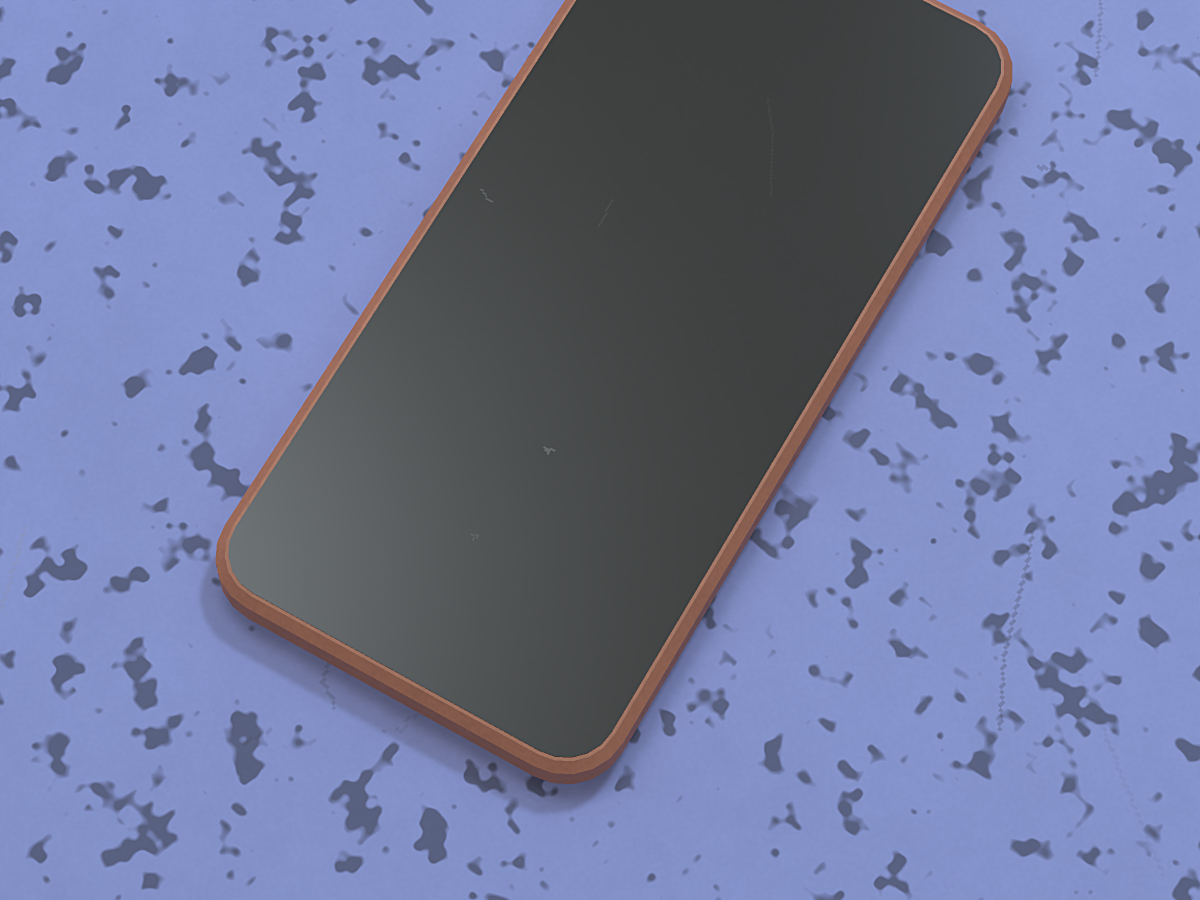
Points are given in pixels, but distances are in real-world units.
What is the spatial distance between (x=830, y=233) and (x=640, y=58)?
0.042 meters

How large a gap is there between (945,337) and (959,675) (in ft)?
0.181

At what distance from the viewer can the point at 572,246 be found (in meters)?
0.604

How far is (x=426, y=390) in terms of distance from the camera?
23.43 inches

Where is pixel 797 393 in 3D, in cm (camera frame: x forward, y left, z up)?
(59.6, -3.0, 0.9)

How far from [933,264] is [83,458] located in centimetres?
13.5

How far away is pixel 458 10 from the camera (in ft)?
2.062

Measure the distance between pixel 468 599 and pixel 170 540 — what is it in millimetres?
48

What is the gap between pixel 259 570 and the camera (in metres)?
0.584

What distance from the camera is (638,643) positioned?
58.1cm

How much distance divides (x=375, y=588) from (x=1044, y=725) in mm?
102

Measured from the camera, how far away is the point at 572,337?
59.9 centimetres

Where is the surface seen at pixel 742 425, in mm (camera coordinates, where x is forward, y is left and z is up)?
(594, -22, 4)

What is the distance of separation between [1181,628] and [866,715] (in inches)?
1.96

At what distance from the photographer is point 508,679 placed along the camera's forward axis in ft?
1.897

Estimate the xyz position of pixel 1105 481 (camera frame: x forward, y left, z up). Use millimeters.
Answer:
(600, -77, -5)

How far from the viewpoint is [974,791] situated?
0.582 m

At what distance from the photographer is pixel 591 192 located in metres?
0.608
